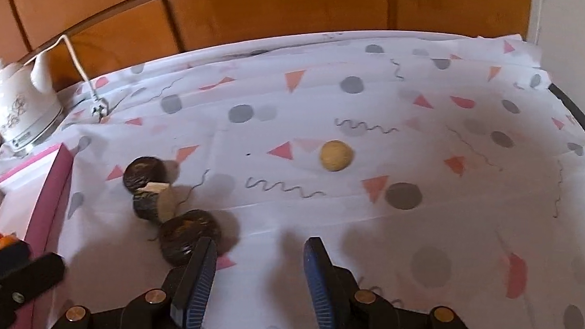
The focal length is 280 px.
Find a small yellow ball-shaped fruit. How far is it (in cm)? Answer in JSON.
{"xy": [335, 154], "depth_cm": 22.4}
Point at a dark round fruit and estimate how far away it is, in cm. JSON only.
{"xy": [179, 234], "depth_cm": 17.8}
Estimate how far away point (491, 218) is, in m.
0.16
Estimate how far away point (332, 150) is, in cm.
22.6
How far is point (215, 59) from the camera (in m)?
0.44
